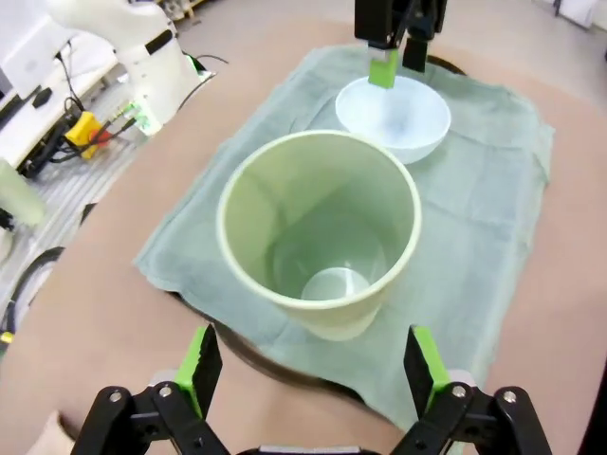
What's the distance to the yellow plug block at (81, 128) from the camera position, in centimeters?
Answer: 59.4cm
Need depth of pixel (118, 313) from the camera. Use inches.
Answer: 12.2in
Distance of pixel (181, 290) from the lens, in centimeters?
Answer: 28.9cm
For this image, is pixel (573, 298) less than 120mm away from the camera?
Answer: no
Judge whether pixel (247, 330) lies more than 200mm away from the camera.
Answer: yes
